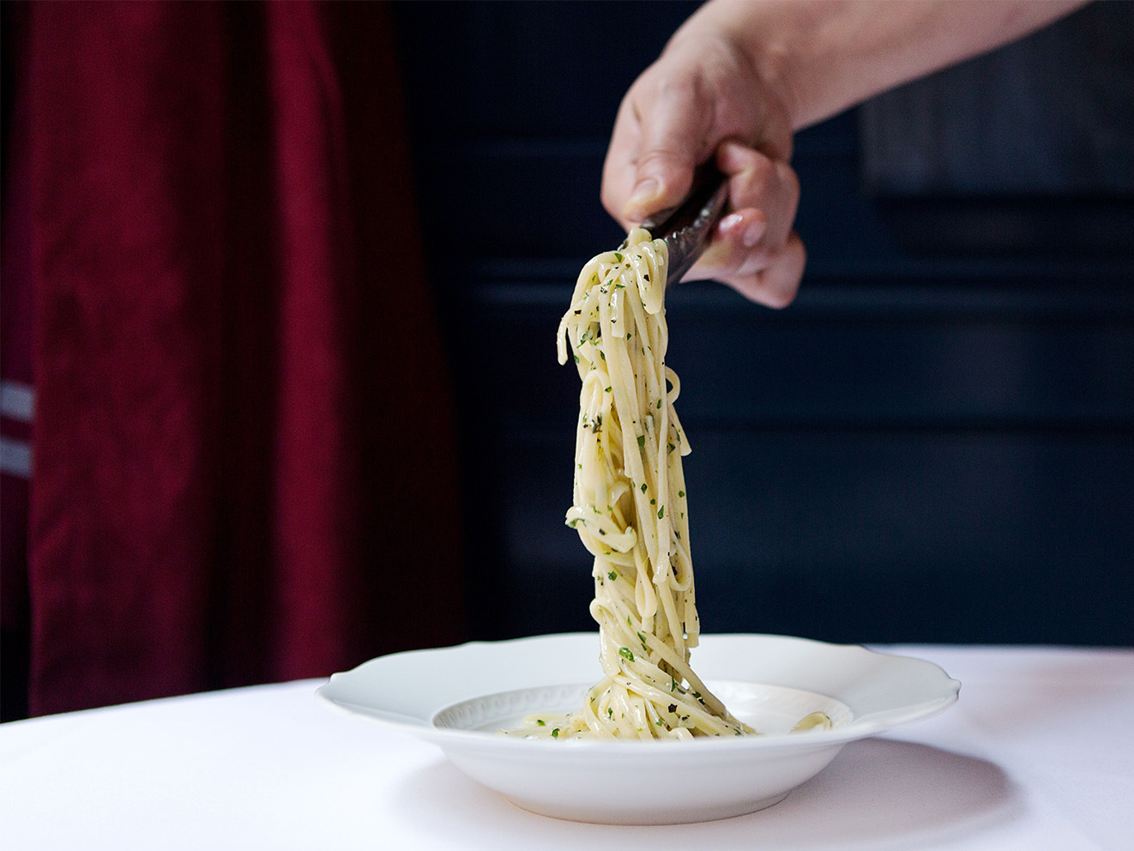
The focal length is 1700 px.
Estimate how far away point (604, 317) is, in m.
0.679
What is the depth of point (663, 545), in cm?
67.2
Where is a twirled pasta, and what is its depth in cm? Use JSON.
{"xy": [633, 507], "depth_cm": 68.6}
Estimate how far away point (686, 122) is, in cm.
92.4
